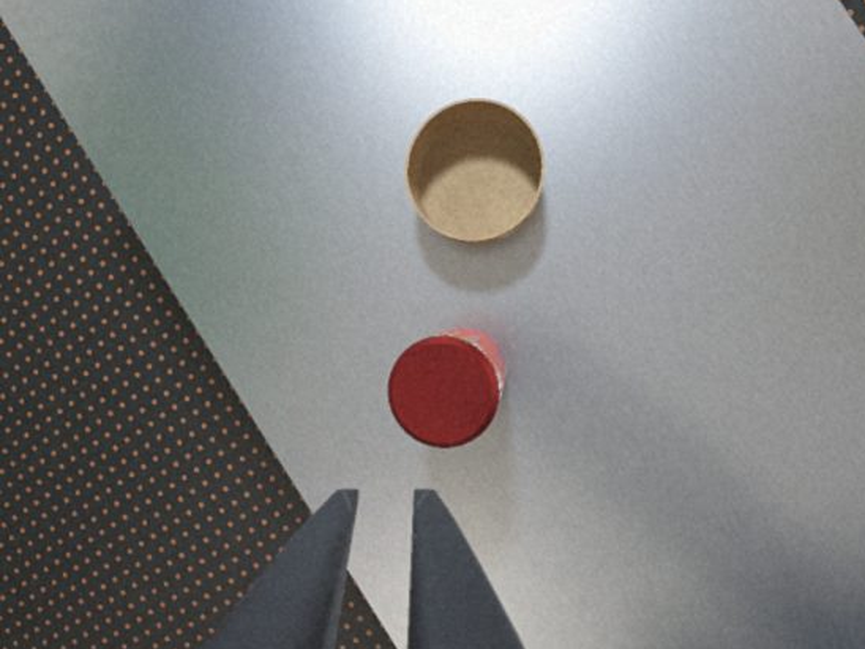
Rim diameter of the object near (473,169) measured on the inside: 4 inches
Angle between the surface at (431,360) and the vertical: 90°
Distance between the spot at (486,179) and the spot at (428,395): 8 inches
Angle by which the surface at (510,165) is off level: 0°
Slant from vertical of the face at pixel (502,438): 90°
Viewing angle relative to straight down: 10°
